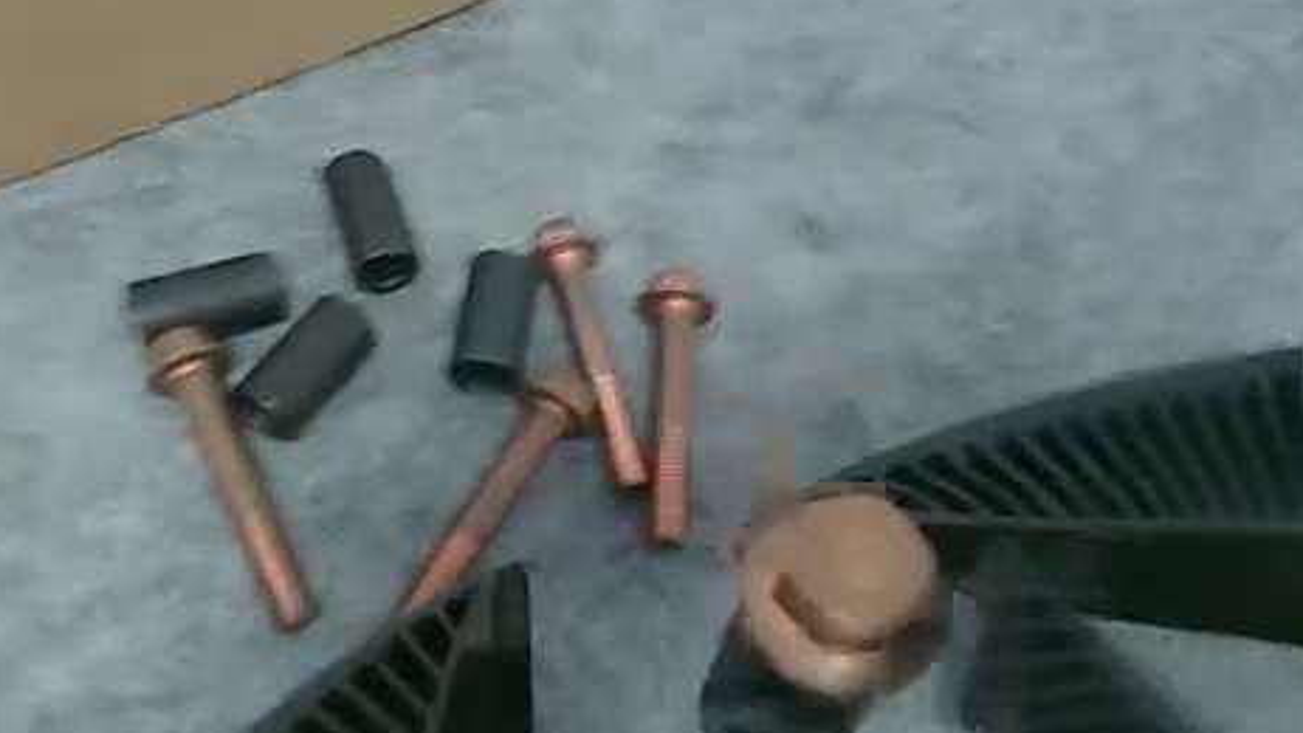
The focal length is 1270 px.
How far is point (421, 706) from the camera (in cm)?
11.1
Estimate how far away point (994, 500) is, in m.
0.155
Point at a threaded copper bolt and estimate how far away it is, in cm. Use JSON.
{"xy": [562, 404], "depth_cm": 30.4}
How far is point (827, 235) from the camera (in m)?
0.359
